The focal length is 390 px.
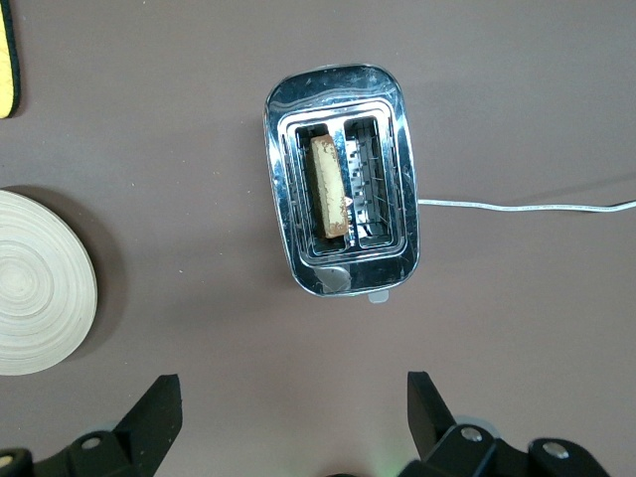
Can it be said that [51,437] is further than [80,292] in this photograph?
Yes

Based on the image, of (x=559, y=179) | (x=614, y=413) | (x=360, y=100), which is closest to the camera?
(x=360, y=100)

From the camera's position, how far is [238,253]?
61.0cm

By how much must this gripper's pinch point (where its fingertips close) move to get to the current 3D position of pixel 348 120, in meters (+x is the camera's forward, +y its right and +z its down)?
(0.239, 0.040, -0.185)

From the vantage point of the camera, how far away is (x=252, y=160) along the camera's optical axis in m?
0.584

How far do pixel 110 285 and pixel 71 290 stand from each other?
57 millimetres

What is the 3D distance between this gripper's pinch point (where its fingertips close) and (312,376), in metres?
0.511

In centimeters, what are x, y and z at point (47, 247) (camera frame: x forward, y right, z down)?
(59.6, -42.7, 1.2)

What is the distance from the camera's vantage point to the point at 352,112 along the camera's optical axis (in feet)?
1.306

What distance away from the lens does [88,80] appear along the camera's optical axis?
0.567 meters

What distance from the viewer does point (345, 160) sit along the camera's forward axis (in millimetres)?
410

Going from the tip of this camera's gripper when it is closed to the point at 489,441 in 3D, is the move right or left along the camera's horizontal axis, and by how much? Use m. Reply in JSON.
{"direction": "right", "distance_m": 0.056}

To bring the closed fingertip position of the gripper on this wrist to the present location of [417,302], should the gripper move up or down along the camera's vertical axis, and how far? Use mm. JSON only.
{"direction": "down", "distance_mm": 41}

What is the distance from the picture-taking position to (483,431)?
0.105m

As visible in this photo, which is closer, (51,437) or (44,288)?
(44,288)

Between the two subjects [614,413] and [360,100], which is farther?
[614,413]

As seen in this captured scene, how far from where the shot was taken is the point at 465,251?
0.602 m

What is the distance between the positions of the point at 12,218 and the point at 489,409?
0.829 m

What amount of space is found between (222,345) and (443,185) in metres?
0.439

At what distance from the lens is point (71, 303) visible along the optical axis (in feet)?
1.992

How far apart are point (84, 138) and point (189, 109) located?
169mm

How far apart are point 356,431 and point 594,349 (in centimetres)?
42.1

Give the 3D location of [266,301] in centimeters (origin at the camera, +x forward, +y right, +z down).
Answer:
(62.4, -8.7, 10.0)

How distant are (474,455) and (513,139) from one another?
573 millimetres

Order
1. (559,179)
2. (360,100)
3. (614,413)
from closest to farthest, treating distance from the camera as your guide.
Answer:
(360,100)
(559,179)
(614,413)

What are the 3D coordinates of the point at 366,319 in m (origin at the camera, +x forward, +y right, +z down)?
(0.626, 0.075, 0.129)

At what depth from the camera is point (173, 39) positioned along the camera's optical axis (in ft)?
1.818
